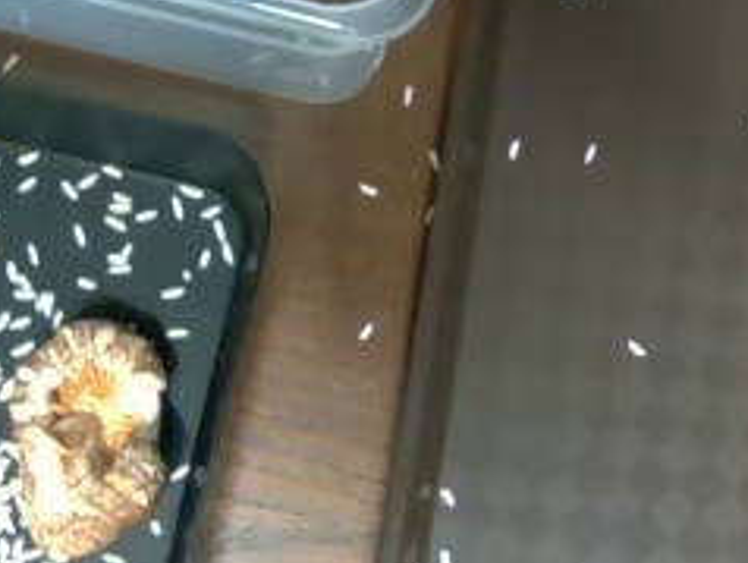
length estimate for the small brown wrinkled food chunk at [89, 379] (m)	0.062
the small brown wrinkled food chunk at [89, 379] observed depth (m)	0.282
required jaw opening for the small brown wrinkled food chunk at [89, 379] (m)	0.036
